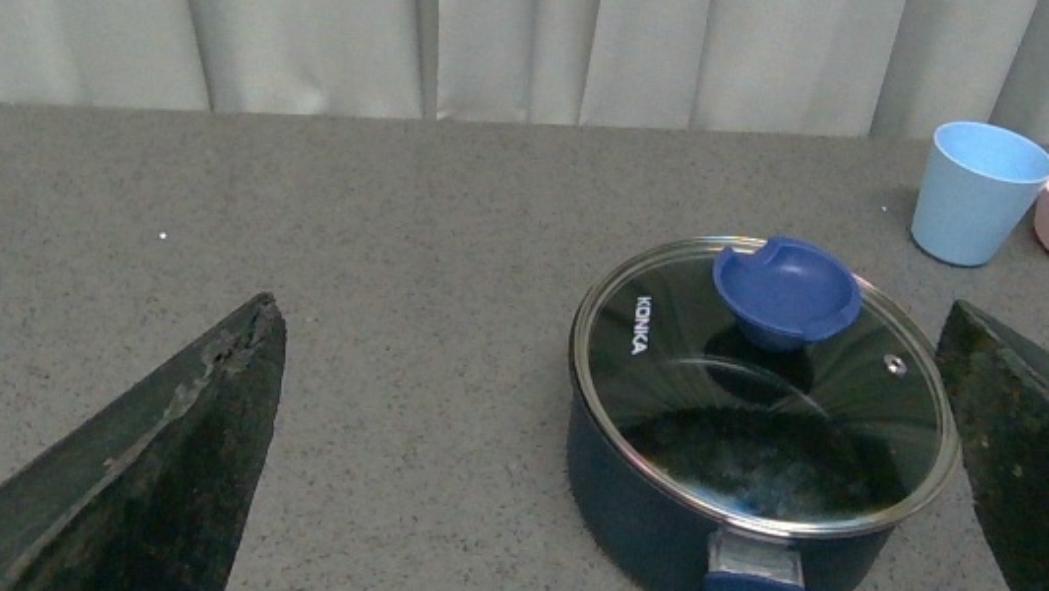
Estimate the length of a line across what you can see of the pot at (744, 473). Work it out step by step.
True span: about 16.2 cm
Opposite edges: (588, 293), (883, 542)
Apparent span = sqrt((883 - 588)^2 + (542 - 293)^2) = 386 px
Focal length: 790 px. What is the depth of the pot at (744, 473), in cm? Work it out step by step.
Distance = focal length * true span / apparent span = 790 * 16.2 / 386 = 33.2 cm
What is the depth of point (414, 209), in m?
0.58
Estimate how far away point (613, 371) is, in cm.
34.8
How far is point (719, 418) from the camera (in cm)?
32.7
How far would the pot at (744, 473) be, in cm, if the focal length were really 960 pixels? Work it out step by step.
Distance = focal length * true span / apparent span = 960 * 16.2 / 386 = 40.3 cm
